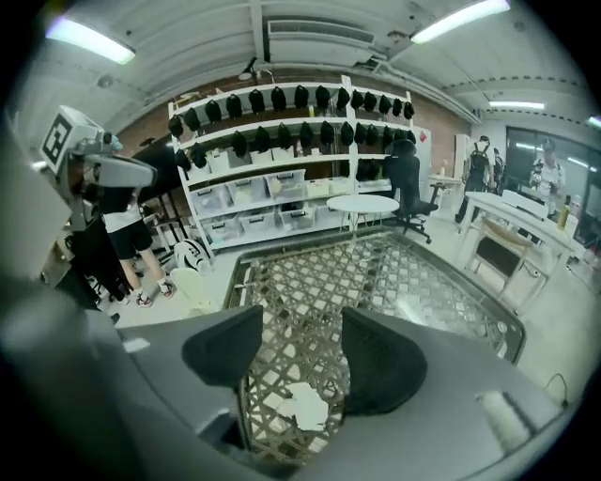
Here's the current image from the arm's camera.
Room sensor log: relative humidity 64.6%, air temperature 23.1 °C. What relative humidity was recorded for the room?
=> The recorded relative humidity was 64.6%.
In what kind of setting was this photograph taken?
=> An indoor workshop or office space
In this picture, how far from the camera is the bin at x=191, y=283? I need it in centimetres. Just the number.
=> 52.6
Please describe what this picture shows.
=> A fisheye view from a gripper shows a crumpled white item in a dark lattice-patterned crate, with shelves of black items and clear containers, furniture and people in the room beyond.
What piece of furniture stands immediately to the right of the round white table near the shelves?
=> A black office chair
